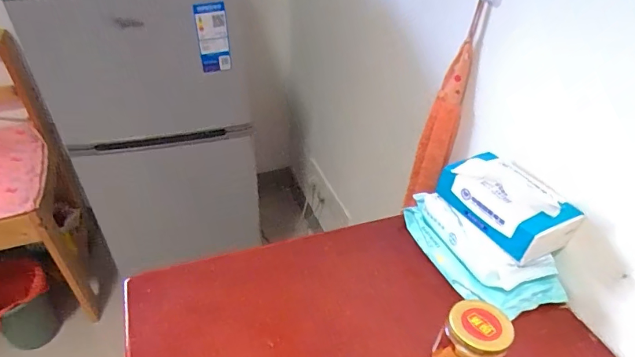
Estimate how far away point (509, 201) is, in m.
0.551
